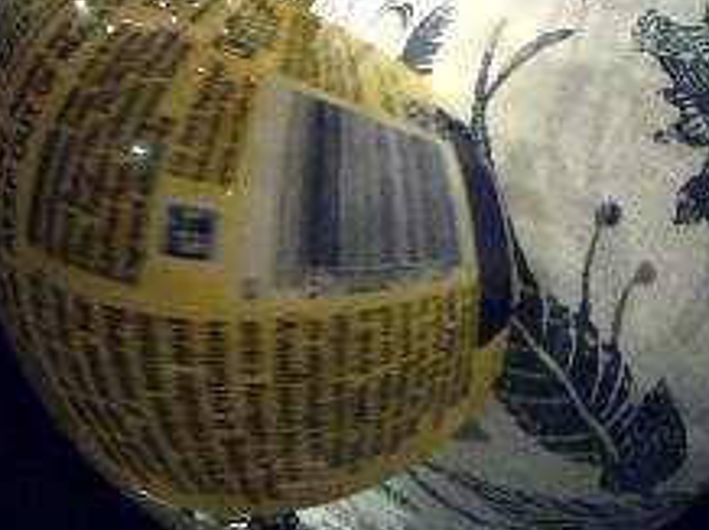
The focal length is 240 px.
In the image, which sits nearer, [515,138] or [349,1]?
[515,138]

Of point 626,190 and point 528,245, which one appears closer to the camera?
point 626,190

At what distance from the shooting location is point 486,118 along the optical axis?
52 mm

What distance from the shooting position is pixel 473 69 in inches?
2.06

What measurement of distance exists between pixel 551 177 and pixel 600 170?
1.1cm

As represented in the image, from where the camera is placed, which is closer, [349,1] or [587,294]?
[587,294]

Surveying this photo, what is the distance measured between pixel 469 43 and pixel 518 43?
0.021 meters

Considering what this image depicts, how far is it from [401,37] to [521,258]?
0.378 ft

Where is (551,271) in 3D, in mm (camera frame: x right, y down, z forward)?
(41, 5, 44)

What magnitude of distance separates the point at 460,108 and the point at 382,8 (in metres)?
0.122

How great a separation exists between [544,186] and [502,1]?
0.068 meters

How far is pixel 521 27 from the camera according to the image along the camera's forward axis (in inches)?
1.37

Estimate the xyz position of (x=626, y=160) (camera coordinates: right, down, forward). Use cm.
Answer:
(5.2, -1.4, 2.6)

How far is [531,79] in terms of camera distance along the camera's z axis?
3.8cm

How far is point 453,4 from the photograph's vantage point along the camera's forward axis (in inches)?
2.09

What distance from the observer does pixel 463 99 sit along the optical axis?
0.057 m

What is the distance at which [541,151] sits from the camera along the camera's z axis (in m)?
0.041

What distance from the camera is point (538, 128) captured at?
0.132 ft

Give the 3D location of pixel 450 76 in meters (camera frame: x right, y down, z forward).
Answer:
(0.031, -0.062, 0.060)

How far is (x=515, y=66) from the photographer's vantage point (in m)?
0.041

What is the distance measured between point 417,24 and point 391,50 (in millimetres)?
20
